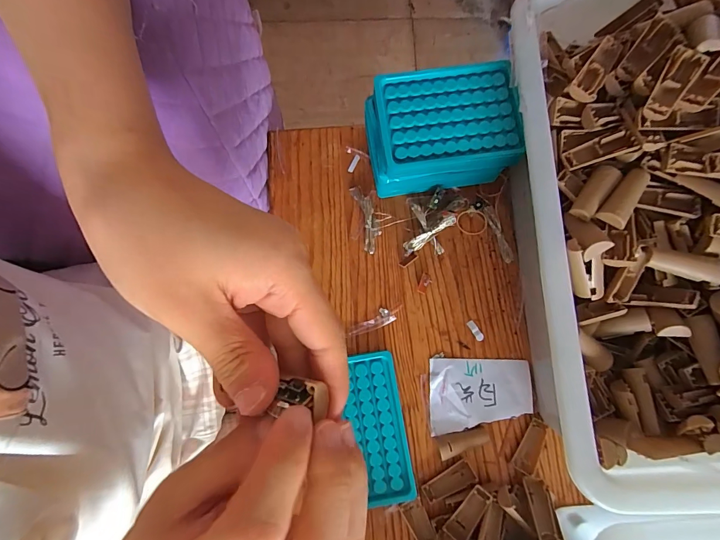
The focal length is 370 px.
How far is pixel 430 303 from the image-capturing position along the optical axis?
1.266ft

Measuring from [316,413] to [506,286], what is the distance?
307 millimetres

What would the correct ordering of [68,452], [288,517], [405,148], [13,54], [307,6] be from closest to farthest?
[288,517], [13,54], [68,452], [405,148], [307,6]

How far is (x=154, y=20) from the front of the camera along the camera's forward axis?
199 mm

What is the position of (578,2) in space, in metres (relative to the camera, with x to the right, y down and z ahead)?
(0.186, -0.227, 0.315)

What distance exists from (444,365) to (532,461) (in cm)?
11.7

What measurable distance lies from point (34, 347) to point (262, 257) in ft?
0.672

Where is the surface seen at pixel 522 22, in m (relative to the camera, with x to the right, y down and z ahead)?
(0.137, -0.207, 0.311)

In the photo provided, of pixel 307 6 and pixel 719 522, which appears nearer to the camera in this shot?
pixel 719 522

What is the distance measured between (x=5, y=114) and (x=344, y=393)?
0.887ft

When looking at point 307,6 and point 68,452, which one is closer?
point 68,452

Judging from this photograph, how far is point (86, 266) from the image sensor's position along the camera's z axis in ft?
1.290

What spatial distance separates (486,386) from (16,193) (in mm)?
446

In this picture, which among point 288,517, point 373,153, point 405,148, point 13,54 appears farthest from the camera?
point 373,153

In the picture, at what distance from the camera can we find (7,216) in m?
0.323

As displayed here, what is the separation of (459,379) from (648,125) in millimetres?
257

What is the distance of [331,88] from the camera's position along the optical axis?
3.314 feet

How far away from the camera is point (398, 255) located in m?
0.396

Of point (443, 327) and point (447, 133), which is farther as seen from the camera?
point (443, 327)

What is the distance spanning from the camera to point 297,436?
12.1 cm

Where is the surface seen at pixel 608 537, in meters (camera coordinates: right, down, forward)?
(0.166, 0.178, 0.247)

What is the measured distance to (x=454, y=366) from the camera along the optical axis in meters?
0.369

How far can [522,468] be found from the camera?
1.142 feet
